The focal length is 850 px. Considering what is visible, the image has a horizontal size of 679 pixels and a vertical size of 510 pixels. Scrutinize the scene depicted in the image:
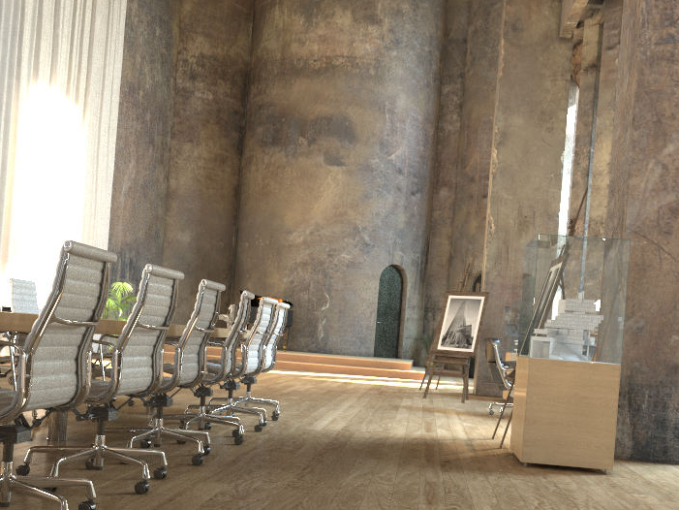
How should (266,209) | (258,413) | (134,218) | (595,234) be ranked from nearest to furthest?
(258,413) < (595,234) < (134,218) < (266,209)

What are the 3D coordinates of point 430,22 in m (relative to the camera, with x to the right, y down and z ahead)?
(2.26, -5.71, 21.76)

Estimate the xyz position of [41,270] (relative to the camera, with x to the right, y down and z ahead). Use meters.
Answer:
(-4.88, 0.27, 13.97)

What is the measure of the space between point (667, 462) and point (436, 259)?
1575 centimetres

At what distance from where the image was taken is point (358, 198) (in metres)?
20.5

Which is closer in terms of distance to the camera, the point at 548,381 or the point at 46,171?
the point at 548,381

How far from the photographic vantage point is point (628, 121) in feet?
22.2

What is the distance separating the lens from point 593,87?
14566 millimetres

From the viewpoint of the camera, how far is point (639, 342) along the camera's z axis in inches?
252

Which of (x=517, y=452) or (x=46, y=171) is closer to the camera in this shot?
(x=517, y=452)

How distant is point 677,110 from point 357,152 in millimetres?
14215

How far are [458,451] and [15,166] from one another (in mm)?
9419

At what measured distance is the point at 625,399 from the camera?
638 cm

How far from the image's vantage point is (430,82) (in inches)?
857

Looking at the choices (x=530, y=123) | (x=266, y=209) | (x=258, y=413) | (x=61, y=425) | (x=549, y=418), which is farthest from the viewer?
(x=266, y=209)

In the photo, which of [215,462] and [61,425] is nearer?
[215,462]

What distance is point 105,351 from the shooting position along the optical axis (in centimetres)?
1745

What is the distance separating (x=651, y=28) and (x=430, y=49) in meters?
15.5

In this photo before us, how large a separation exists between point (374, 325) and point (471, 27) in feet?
26.4

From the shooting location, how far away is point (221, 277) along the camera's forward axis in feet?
71.9

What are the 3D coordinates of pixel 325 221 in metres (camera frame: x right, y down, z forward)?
(-0.32, -0.78, 20.37)

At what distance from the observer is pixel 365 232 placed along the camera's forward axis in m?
20.5

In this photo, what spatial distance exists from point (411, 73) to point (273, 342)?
581 inches
